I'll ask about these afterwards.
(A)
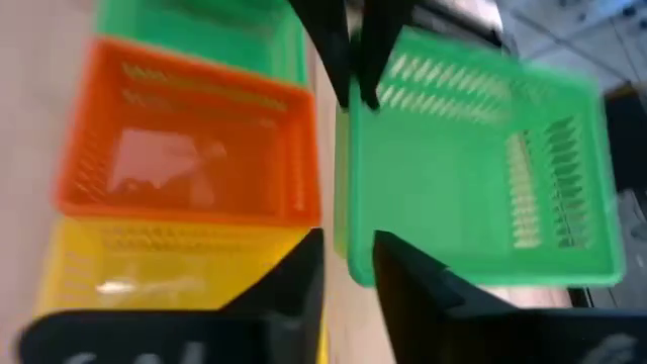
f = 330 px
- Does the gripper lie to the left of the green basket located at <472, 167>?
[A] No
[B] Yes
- B
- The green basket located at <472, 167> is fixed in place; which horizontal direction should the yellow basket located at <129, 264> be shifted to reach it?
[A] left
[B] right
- B
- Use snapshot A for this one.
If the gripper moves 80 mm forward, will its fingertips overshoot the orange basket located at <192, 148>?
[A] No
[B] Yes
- A
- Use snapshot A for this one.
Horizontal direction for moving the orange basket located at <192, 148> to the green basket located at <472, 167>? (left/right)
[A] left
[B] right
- B
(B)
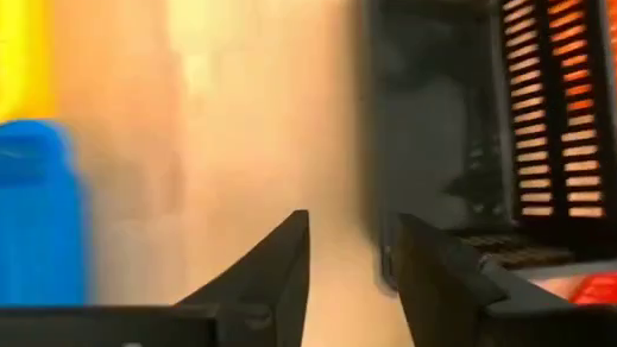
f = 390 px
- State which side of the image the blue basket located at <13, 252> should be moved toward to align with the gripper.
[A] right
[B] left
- A
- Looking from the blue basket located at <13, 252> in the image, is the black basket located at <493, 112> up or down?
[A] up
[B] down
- A
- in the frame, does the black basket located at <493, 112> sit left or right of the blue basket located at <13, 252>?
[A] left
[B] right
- B
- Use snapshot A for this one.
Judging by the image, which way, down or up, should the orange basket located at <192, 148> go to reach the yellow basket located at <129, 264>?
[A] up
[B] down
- B
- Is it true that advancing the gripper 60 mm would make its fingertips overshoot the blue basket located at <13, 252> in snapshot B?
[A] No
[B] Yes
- B
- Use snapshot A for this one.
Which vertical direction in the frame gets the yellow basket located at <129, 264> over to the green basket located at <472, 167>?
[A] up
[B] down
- A
